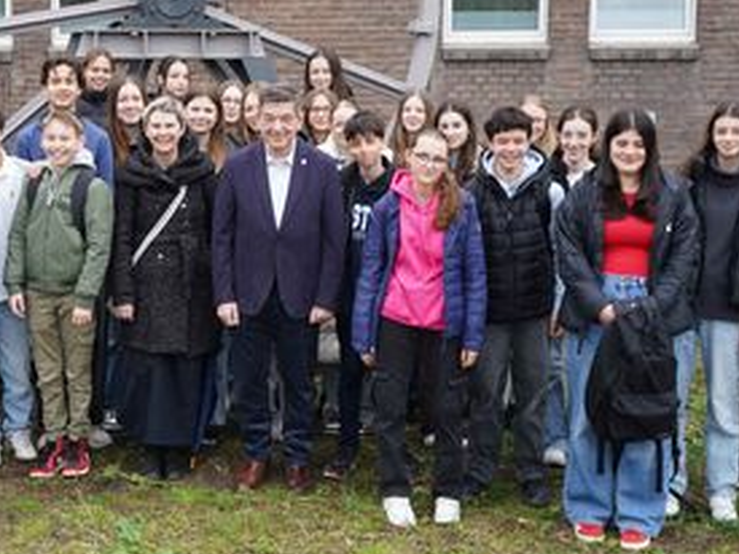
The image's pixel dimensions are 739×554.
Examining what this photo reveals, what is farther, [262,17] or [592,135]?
[262,17]

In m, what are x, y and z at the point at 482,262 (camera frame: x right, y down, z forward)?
(0.42, -0.06, 4.78)

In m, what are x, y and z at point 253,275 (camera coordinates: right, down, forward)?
(-0.46, -0.01, 4.96)

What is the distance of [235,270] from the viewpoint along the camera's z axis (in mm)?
5001

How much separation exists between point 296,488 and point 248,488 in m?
0.20

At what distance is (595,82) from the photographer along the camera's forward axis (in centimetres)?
1101

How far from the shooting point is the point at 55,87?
5.40 metres

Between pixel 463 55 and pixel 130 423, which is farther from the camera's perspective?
pixel 463 55

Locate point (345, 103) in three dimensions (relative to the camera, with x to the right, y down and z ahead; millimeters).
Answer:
(-115, -815, 5910)

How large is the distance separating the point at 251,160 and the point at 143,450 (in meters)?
1.42

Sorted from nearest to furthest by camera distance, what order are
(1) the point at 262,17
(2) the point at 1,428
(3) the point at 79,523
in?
(3) the point at 79,523 < (2) the point at 1,428 < (1) the point at 262,17

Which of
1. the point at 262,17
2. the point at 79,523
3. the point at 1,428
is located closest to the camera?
the point at 79,523

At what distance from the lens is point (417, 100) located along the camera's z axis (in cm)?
543

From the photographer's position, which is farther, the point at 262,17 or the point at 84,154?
the point at 262,17

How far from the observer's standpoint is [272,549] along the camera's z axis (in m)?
4.55

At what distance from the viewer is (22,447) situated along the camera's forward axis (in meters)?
5.33

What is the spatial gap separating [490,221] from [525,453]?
38.7 inches

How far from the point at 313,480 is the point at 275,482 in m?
0.16

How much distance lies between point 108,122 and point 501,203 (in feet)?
6.09

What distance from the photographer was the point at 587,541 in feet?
15.7

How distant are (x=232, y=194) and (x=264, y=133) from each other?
0.28 m

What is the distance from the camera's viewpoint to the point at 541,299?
4955mm

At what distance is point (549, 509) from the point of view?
16.7ft
